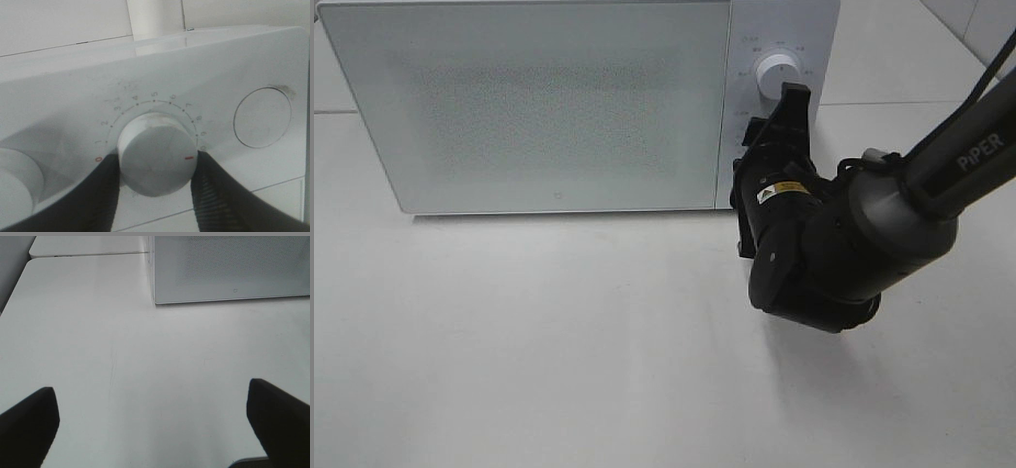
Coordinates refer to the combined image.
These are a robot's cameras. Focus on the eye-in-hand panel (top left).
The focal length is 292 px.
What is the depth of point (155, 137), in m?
0.115
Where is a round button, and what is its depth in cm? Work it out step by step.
Location: (261, 117)
Opposite edges: (262, 87), (262, 147)
Size in the image = 147 - 87 = 60 px
Physical size ≈ 3.1 cm
Depth = focal length · physical size / size in the image = 292 · 3.1 / 60 = 15.1 cm
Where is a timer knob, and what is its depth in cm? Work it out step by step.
Location: (156, 156)
Opposite edges: (152, 113), (163, 195)
Size in the image = √((163 - 152)² + (195 - 113)²) = 83 px
Physical size ≈ 3.5 cm
Depth = focal length · physical size / size in the image = 292 · 3.5 / 83 = 12.3 cm
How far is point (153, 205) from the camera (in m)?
0.140
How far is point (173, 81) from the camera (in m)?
0.128
